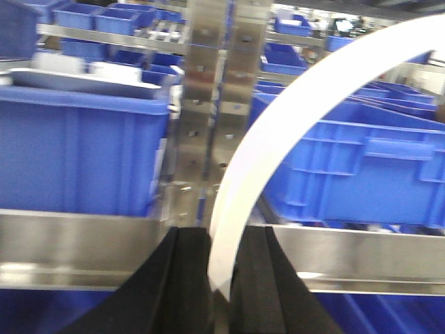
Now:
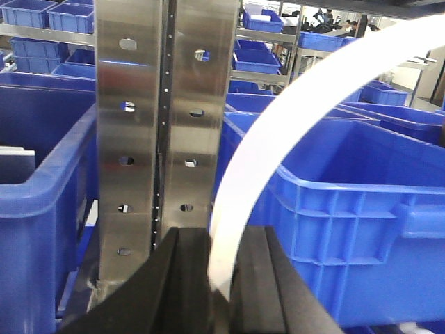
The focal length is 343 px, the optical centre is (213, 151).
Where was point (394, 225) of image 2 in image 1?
[361, 149]
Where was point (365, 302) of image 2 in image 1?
[342, 204]
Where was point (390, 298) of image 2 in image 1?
[360, 204]
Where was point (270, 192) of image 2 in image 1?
hidden
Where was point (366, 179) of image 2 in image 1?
hidden
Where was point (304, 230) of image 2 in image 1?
[301, 149]
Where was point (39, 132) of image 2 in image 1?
hidden
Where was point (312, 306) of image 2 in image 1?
on the gripper
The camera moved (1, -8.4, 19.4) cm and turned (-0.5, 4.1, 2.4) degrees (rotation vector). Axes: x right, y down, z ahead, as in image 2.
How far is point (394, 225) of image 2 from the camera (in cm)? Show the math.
In image 1: (361, 149)
Lens distortion: small
Without the rotation = (361, 149) rotated by (0.5, -4.1, -2.4) degrees = (332, 141)
Disparity in y = 141 - 225 = -84 px
Pixels from centre = 141 - 151 = -10 px
Depth = (focal length * move down - pixels from centre * move ahead) / disparity = (343 * (-8.4) - (-10) * 19.4) / (-84) = (-2881.2 - (-194)) / (-84) = -2687.2 / (-84) = 32.0 cm
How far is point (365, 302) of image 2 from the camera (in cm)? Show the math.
In image 1: (342, 204)
Lens distortion: small
Without the rotation = (342, 204) rotated by (0.5, -4.1, -2.4) degrees = (317, 195)
Disparity in y = 195 - 302 = -107 px
Pixels from centre = 195 - 151 = 44 px
Depth = (focal length * move down - pixels from centre * move ahead) / disparity = (343 * (-8.4) - 44 * 19.4) / (-107) = (-2881.2 - 853.6) / (-107) = -3734.8 / (-107) = 34.9 cm
